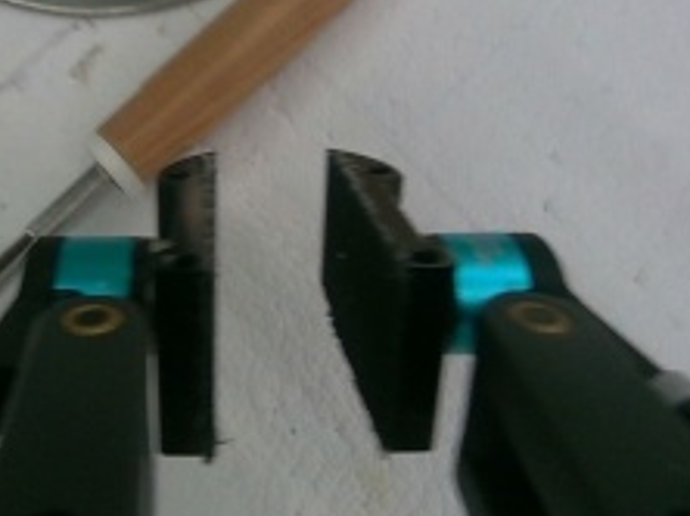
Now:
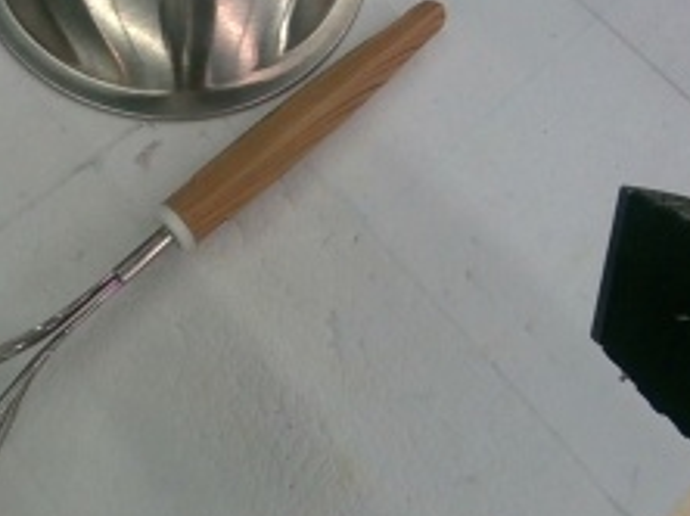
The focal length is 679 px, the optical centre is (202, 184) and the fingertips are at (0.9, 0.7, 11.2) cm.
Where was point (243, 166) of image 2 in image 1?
[204, 71]
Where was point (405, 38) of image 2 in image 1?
out of view
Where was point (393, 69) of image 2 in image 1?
out of view
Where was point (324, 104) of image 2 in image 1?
out of view
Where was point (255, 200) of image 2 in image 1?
[234, 115]
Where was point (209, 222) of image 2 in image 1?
[162, 152]
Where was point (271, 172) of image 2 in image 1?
[249, 75]
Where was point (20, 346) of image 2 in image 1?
out of view
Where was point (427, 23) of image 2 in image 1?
out of view
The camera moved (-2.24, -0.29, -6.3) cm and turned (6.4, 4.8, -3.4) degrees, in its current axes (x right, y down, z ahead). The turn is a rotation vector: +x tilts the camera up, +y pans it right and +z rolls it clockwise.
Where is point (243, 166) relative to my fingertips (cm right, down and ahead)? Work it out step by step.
In image 1: (204, 71)
Lens distortion: small
With the camera's turn undone = (204, 71) rotated by (-6.4, -4.8, 3.4) degrees = (152, 146)
Parallax in x = 152 - 243 = -91 px
Pixels from centre = 152 - 202 = -50 px
Depth = (focal length · move right - pixels from centre · move ahead) / parallax = (679 · (-2.24) - (-50) · (-6.3)) / (-91) = (-1520.96 - 315) / (-91) = -1835.96 / (-91) = 20.2 cm
Right of the camera = (x - centre x) · depth / focal length = (243 - 202) · 20.2 / 679 = 1.2 cm
Down from the camera = (y - centre y) · depth / focal length = (166 - 184) · 20.2 / 679 = -0.5 cm
Offset = (right, down, depth) - fingertips = (1.2, -0.5, 20.2) - (0.9, 0.7, 11.2) = (0.3, -1.2, 9.0) cm
Between the fingers? no
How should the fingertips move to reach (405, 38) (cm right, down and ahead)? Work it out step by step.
In image 1: out of view, so can't triangulate
Depth ≈ 22.6 cm
Right of the camera = (x - centre x) · depth / focal length = (405 - 202) · 22.6 / 679 = 6.8 cm
Down from the camera = (y - centre y) · depth / focal length = (38 - 184) · 22.6 / 679 = -4.9 cm
Offset = (right, down, depth) - fingertips = (6.8, -4.9, 22.6) - (0.9, 0.7, 11.2) = (5.9, -5.6, 11.4) cm
Between the fingers? no
